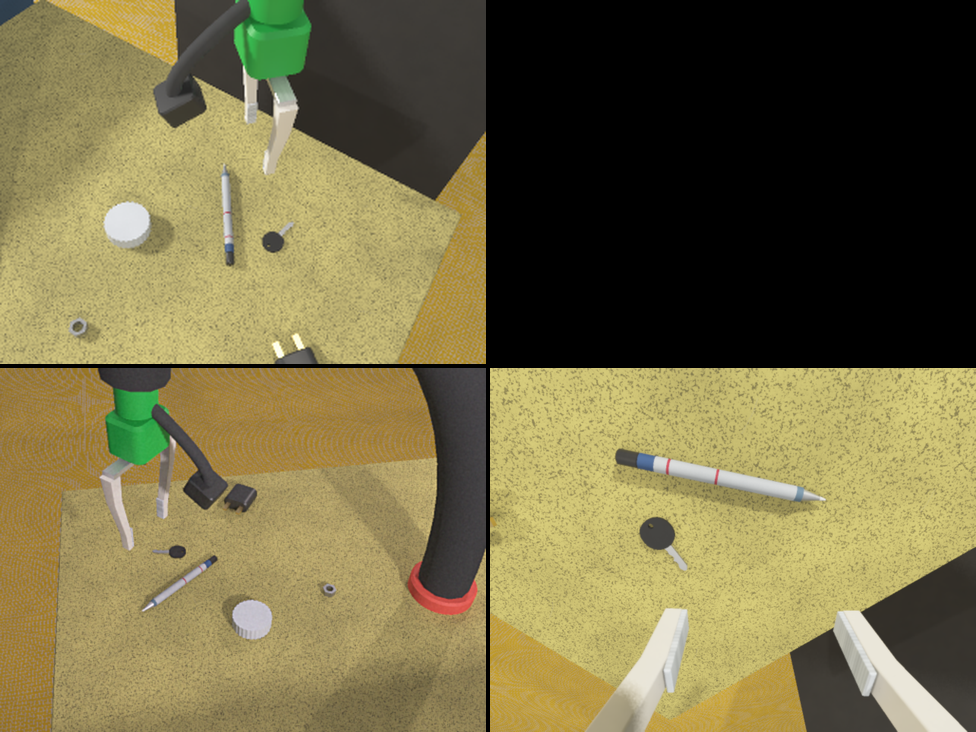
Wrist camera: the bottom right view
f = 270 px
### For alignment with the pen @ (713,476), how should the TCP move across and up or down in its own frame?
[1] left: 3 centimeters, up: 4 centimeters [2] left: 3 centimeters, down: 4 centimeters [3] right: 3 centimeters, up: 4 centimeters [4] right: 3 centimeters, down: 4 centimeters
[1]

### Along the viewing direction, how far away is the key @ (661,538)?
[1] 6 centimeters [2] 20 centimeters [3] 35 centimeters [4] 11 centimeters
[2]

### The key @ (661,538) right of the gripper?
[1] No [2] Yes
[1]

